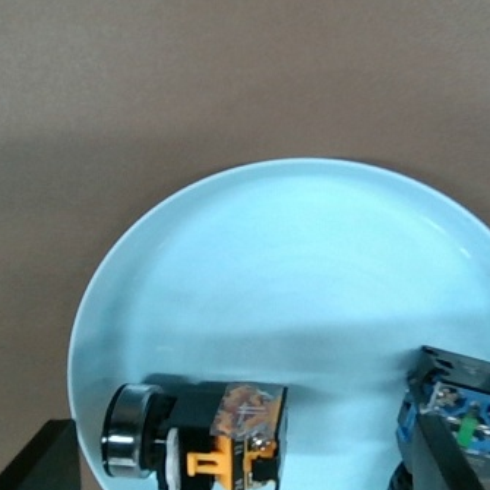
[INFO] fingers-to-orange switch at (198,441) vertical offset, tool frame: Down 0.023 m.
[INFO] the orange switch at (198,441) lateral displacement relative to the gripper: Left 0.021 m.
